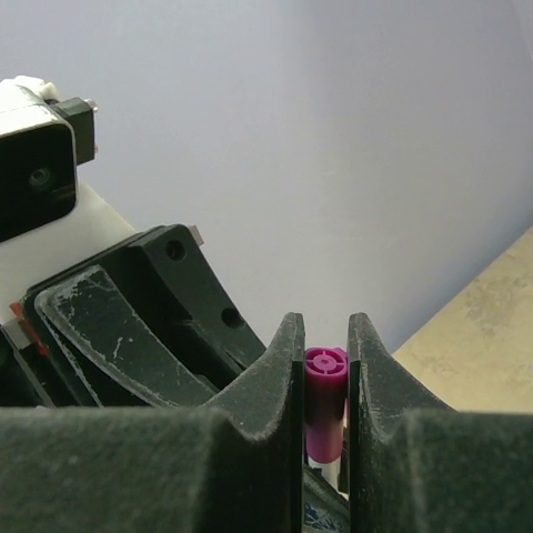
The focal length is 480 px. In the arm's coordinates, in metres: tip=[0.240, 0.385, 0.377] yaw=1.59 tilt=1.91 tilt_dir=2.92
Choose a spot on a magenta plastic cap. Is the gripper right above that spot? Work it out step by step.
Magenta plastic cap: at (324, 360)
Spot straight below the gripper: below the image
Gap right in the image ≈ 0.004 m
Gap up in the image ≈ -0.025 m (as if seen from straight overhead; perspective puts the point's pixel above the landing spot)
Image right, in the arm's axes = (cos(yaw), sin(yaw)) = (cos(1.59), sin(1.59)) = (-0.019, 1.000)
Image up, in the arm's axes = (-sin(yaw), cos(yaw)) = (-1.000, -0.019)
Move = gap right × image right + gap up × image up = 0.004 × (-0.019, 1.000) + (-0.025) × (-1.000, -0.019) = (0.025, 0.004) m
Target = tip + move = (0.240, 0.385) + (0.025, 0.004) = (0.265, 0.389) m
Length of the move = √(0.025² + 0.004²) = 0.025 m
Lined up (within 0.02 m)? 0.025 ≥ 0.02, so no
